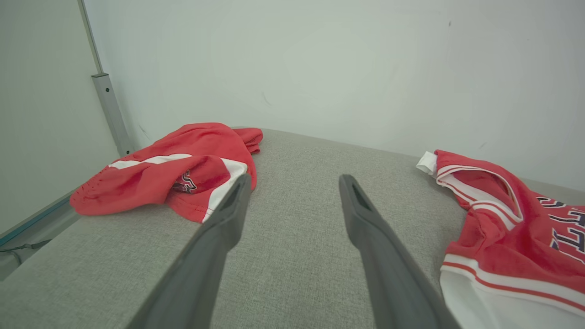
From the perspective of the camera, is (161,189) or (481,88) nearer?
(161,189)

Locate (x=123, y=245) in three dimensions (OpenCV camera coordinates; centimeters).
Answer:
(-16.2, 6.9, 20.6)

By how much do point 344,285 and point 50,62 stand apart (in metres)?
0.777

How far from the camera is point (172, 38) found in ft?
1.820

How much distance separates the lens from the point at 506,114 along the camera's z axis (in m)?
0.477

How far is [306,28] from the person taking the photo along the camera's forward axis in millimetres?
491

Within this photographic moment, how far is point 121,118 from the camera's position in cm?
68.1

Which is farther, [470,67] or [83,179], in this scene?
[83,179]

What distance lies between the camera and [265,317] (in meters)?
0.163

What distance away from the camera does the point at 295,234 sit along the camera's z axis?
0.223 m

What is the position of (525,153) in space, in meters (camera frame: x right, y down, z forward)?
(0.549, -0.047, 0.502)

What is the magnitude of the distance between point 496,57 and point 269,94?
49.9 centimetres

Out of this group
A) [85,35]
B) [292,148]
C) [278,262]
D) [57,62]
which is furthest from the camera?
[85,35]

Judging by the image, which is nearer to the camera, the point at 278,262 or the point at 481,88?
the point at 278,262

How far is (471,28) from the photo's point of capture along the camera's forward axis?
0.425 meters

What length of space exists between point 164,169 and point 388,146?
51.4 cm

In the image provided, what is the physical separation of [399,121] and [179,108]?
2.002 ft

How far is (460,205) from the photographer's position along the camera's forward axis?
27.8 centimetres

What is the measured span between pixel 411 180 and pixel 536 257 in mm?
155

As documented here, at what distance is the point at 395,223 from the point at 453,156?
15.5 centimetres

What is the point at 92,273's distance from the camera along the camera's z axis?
18.2 centimetres

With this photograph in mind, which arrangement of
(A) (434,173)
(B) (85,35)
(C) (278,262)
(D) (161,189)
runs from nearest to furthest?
(C) (278,262)
(D) (161,189)
(A) (434,173)
(B) (85,35)

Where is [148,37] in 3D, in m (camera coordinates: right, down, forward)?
(-0.378, -0.356, 0.564)
